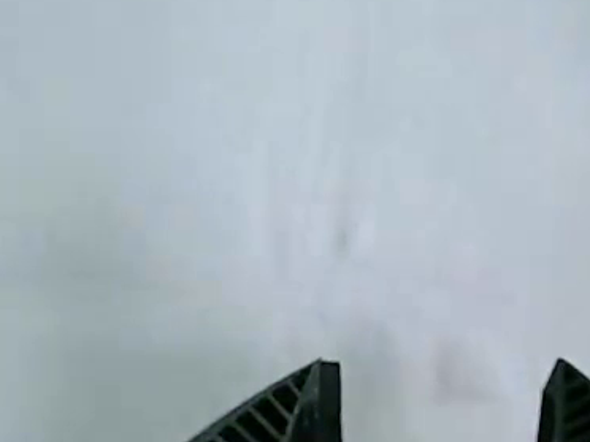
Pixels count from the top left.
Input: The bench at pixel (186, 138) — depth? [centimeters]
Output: Around 23.7 cm.
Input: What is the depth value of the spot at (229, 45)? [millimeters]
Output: Around 249 mm.
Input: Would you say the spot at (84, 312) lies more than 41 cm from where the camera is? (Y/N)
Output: N
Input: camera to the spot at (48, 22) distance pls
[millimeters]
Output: 277 mm from the camera.
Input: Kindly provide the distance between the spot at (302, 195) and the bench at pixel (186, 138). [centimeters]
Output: roughly 4.6 cm
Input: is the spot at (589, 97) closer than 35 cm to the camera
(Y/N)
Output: Y
